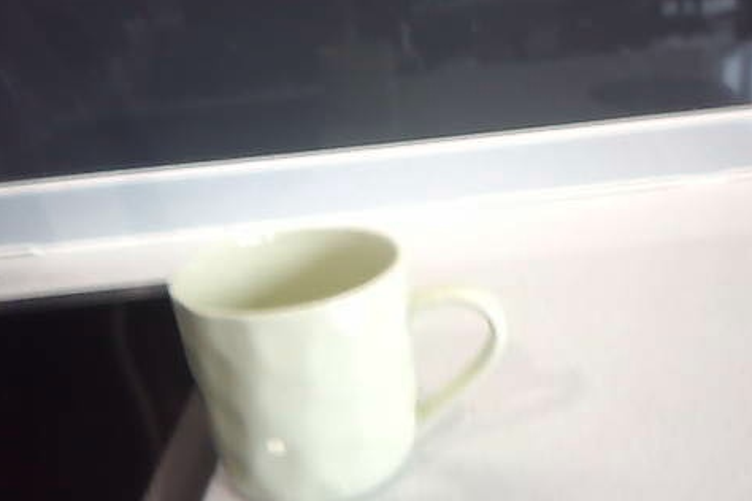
**What gripper opening do I need for the mug? (Unit: centimeters) Round it. Digits only.**
12

**the depth at the mug? (Unit: centimeters) Round it. Digits only.**
26

